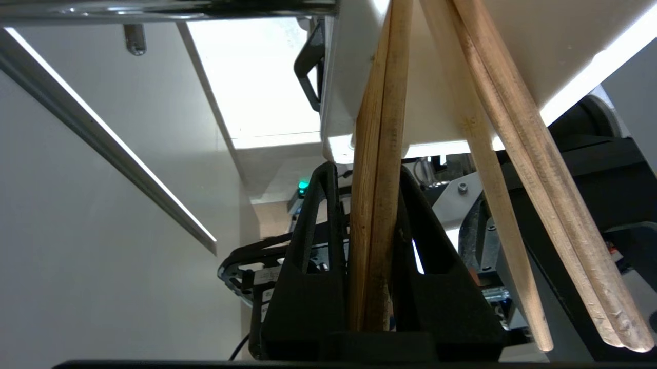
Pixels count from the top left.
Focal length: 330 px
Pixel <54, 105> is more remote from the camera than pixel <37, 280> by 1.7 inches.
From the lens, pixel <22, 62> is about 9.9 inches away.
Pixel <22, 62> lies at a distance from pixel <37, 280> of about 6.5 inches.
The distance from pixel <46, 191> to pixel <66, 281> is 3.0 inches.
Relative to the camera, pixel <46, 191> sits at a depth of 10.3 inches.
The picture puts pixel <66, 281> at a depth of 10.7 inches.
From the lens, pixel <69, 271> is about 10.8 inches away.
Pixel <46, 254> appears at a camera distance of 9.9 inches.
